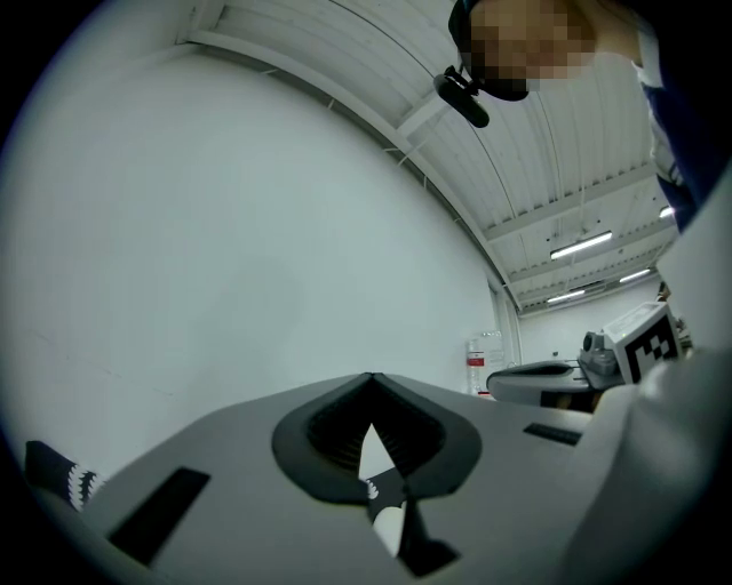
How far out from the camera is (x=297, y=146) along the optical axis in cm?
66.5

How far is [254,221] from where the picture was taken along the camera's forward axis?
1.545 feet

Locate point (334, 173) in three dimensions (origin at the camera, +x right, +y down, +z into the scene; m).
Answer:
(-0.166, -0.594, 0.775)

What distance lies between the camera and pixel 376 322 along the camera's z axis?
0.683m

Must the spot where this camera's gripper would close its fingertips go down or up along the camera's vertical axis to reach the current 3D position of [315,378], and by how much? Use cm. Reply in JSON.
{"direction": "down", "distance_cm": 20.9}

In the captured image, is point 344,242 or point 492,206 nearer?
point 344,242

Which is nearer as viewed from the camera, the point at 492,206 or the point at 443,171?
the point at 443,171

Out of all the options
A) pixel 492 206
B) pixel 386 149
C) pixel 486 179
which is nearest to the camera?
pixel 386 149

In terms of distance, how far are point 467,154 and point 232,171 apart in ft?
6.097

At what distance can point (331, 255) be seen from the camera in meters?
0.629

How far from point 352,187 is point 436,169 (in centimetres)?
118.8

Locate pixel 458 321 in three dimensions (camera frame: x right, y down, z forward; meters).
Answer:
(0.679, 0.241, 1.195)

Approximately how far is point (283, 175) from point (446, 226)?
1.600m

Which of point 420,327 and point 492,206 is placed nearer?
point 420,327

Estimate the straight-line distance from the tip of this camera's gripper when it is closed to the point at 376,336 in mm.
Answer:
568

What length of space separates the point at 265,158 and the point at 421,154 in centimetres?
140.4

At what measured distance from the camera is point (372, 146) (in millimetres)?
1159

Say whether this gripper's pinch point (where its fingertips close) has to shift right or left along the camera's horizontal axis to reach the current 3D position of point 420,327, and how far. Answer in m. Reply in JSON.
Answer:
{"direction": "right", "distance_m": 0.267}

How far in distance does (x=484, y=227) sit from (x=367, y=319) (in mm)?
2437

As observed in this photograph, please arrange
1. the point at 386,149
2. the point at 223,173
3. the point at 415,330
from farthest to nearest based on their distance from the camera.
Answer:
1. the point at 386,149
2. the point at 415,330
3. the point at 223,173

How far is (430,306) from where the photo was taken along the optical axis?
0.986 metres

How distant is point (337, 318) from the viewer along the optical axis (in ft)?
1.887

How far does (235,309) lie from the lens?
383 mm

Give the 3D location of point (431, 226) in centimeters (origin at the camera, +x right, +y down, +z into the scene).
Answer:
(54.5, -53.2, 136.5)

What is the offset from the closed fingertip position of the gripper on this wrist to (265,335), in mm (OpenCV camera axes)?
(-278, 70, 306)

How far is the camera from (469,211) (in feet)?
6.251

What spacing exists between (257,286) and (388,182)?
3.639ft
